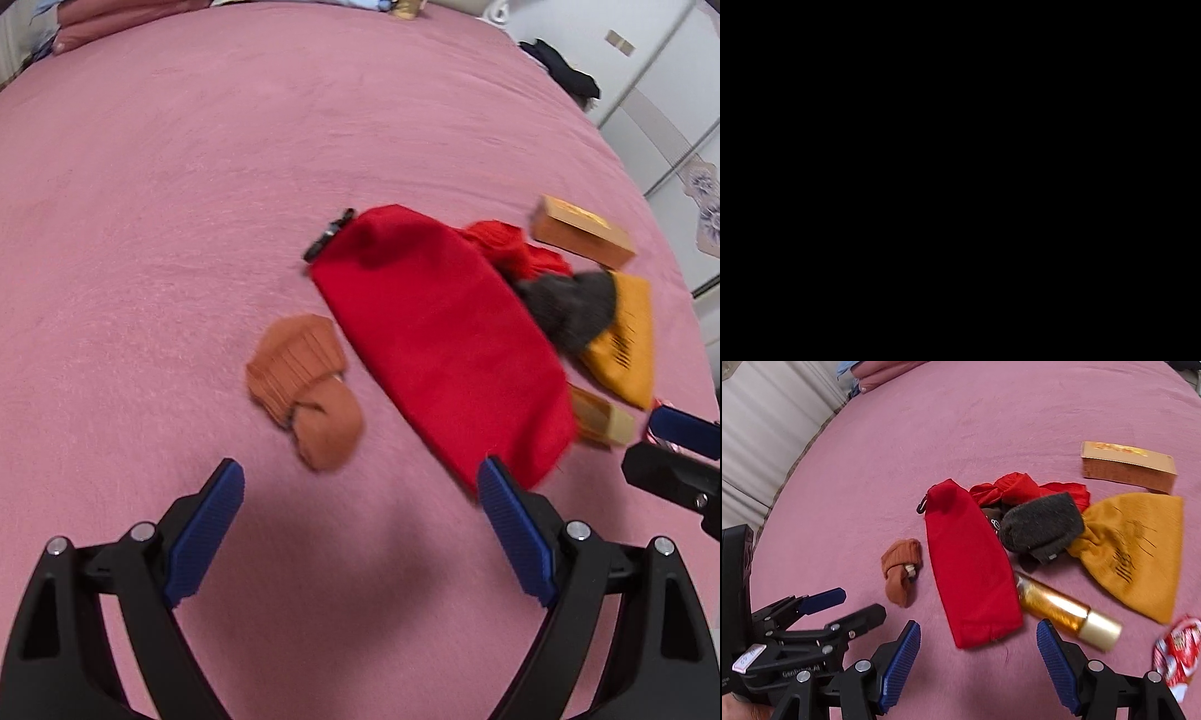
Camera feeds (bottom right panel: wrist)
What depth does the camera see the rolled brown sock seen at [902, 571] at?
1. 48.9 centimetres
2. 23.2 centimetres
2. 23.2 centimetres
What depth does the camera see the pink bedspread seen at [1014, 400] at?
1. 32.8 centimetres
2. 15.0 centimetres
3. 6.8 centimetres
1. 32.8 centimetres
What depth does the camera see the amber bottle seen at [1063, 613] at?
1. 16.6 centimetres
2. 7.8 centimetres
1. 16.6 centimetres
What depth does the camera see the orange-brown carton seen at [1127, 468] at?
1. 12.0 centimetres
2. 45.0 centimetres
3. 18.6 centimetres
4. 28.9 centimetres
3. 18.6 centimetres
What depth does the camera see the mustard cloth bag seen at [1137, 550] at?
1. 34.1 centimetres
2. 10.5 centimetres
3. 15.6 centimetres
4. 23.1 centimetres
3. 15.6 centimetres
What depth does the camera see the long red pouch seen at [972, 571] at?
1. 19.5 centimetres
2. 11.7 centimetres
1. 19.5 centimetres
